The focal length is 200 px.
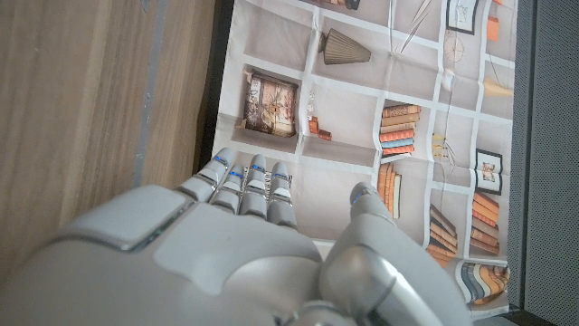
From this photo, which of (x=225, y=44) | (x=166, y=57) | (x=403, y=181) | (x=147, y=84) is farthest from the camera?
(x=403, y=181)

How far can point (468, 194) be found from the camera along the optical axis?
54.1cm

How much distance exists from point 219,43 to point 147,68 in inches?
11.40

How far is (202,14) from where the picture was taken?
14.40 inches

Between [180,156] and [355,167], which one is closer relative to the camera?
[180,156]

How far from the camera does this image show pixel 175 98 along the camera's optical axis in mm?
298

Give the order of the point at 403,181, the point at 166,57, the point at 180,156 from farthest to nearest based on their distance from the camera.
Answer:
the point at 403,181
the point at 180,156
the point at 166,57

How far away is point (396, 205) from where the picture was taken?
19.52 inches

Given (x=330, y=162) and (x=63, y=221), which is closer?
(x=63, y=221)

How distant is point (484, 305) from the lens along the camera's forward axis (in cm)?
52.6

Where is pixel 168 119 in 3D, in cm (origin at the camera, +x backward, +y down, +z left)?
(-28.2, -6.3, 16.4)

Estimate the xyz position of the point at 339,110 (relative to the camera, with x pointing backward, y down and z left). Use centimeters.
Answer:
(-49.1, -13.1, -13.2)

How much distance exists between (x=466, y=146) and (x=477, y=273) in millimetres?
322

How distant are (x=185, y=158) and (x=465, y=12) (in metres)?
0.800

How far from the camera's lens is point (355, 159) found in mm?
482

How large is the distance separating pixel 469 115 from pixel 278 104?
529mm

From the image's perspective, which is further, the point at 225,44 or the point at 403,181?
the point at 403,181

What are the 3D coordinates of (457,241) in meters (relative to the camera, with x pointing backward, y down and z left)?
(-0.529, 0.179, -0.453)

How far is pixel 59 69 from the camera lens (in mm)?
123

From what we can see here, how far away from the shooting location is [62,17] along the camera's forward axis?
121 mm

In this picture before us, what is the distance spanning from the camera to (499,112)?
56.8cm

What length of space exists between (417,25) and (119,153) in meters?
0.689

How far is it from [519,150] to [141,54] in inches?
35.92
